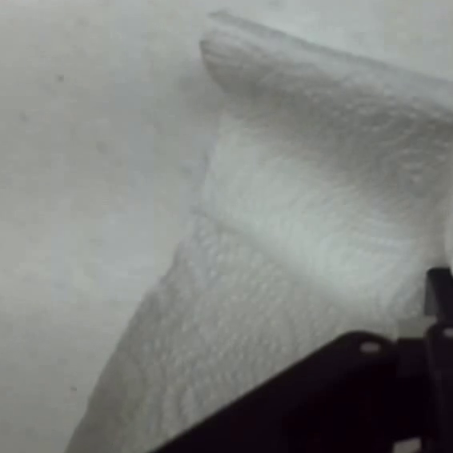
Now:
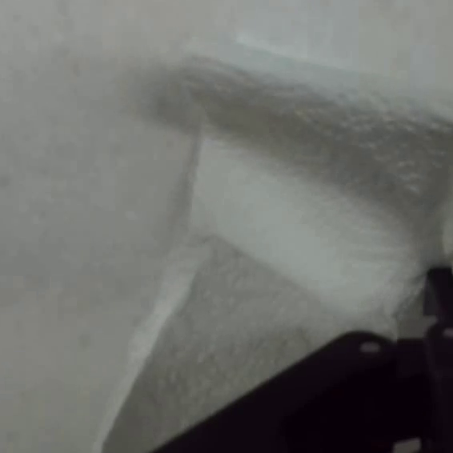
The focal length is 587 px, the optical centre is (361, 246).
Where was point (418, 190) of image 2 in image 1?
moved
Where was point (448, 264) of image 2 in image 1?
moved
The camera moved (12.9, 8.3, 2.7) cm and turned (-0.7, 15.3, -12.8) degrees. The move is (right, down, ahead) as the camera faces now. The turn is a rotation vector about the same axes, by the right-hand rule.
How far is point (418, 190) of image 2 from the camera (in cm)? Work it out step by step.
In image 1: it moved, so can't triangulate
Depth by eye ≈ 15.8 cm
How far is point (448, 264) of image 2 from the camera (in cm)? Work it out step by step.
In image 1: it moved, so can't triangulate
Depth by eye ≈ 16.4 cm
